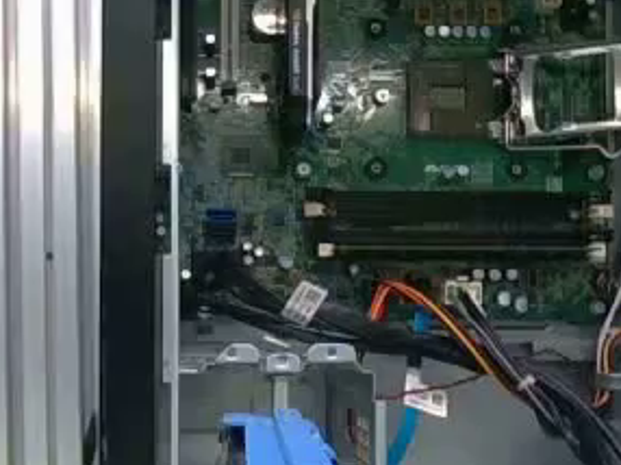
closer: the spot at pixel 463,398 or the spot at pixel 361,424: the spot at pixel 361,424
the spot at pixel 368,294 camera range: 449 mm
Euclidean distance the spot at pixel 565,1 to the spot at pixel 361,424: 279 mm
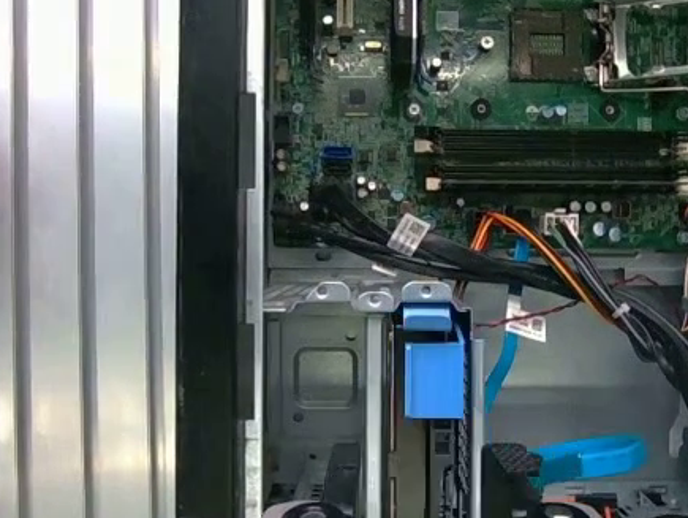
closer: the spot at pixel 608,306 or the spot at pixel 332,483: the spot at pixel 332,483
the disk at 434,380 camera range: 219 mm
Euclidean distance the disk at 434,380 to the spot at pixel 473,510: 49 mm
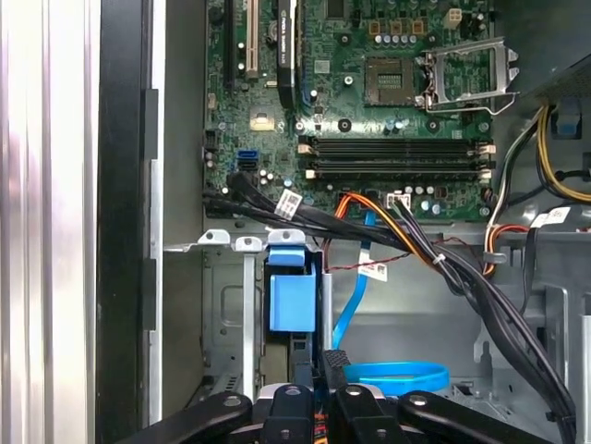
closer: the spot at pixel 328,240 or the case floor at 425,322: the spot at pixel 328,240
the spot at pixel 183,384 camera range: 260 mm
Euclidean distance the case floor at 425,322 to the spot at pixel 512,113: 198 mm
